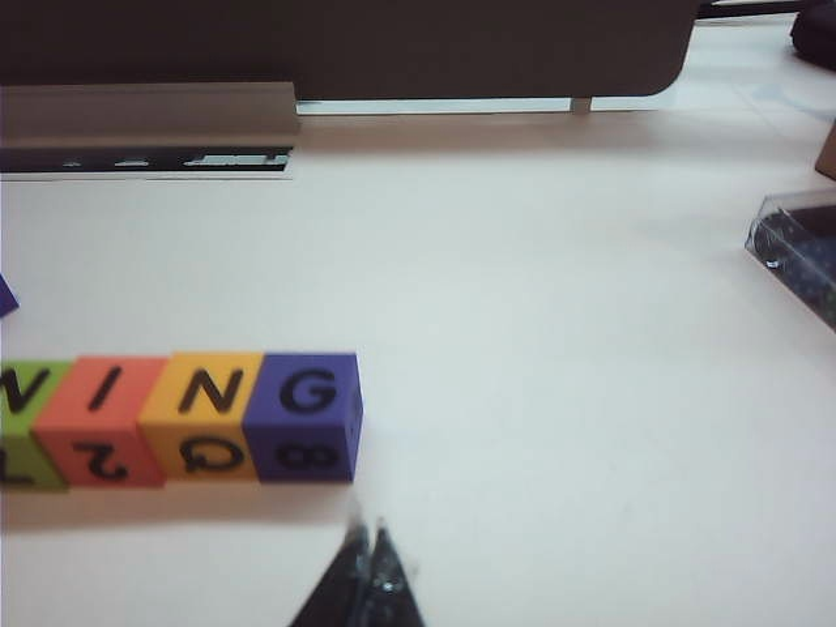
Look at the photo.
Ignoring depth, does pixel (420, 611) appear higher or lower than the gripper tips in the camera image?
Lower
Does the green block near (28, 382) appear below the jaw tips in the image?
Nope
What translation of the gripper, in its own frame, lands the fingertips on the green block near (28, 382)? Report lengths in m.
0.201 m to the left, 0.111 m down and 0.178 m forward
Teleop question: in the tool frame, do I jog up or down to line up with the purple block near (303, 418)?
Down
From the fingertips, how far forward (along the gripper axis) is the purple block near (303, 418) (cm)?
15.6 cm
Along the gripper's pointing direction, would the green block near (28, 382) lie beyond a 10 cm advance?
Yep
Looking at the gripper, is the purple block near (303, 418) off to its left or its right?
Left
